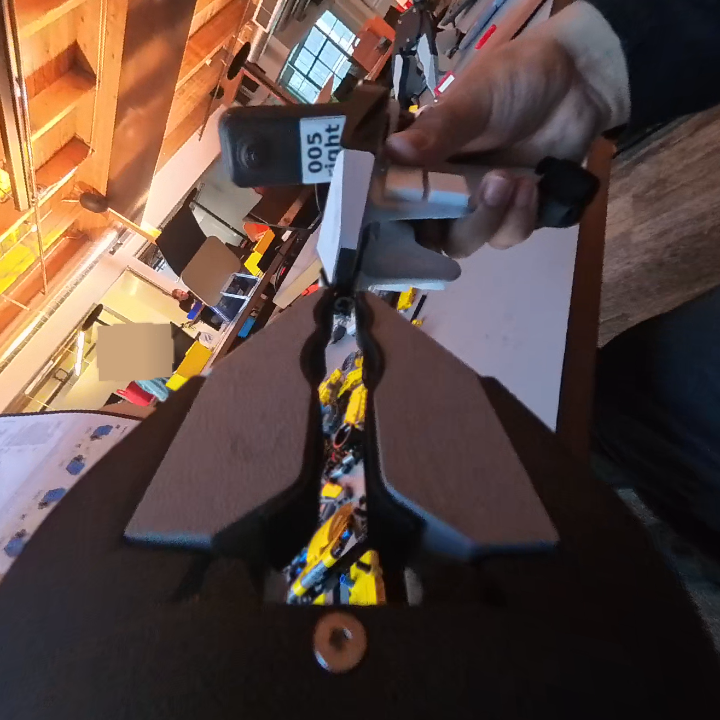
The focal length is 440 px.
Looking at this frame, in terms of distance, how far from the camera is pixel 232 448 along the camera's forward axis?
0.079 metres

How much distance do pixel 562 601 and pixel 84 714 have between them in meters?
0.056

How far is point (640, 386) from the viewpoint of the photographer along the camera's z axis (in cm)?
35.9

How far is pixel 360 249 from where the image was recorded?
158mm

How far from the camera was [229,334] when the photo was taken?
205.1 centimetres

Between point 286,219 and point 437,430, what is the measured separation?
9.821ft

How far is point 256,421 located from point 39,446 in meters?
0.836

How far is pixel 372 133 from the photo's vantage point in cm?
18.0

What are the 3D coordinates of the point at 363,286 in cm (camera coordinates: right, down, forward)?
(0.1, -3.2, 19.0)

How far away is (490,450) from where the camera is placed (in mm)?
80

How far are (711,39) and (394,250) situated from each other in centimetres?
18.7

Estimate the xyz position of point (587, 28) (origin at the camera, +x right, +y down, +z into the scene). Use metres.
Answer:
(0.114, -0.167, 0.216)

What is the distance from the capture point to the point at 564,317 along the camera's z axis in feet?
1.010

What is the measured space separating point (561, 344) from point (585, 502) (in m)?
0.248

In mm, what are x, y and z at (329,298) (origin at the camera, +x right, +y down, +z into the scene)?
(-9, -18, 124)

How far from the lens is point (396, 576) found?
278mm

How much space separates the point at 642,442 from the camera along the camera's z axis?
0.365 meters

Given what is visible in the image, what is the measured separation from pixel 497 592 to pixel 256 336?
73 mm
